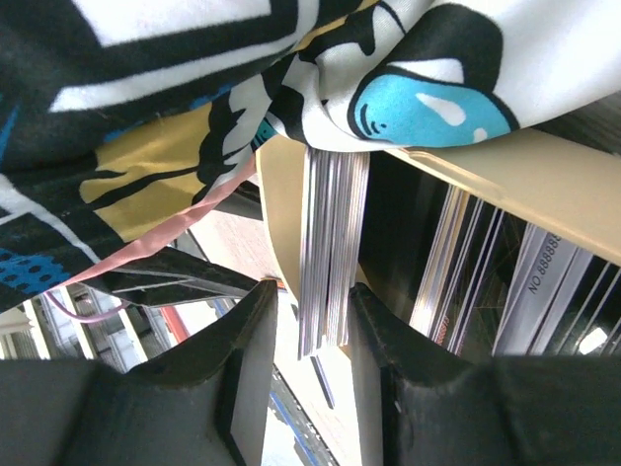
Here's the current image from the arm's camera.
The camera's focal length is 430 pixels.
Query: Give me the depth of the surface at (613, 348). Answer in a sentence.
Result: It's 10.2 cm away.
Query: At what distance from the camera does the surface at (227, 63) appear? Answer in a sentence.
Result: That's 5.7 cm.
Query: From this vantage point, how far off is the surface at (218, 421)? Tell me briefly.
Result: Estimated at 6.6 cm.
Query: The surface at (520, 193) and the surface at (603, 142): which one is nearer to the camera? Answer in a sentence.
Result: The surface at (520, 193) is closer to the camera.
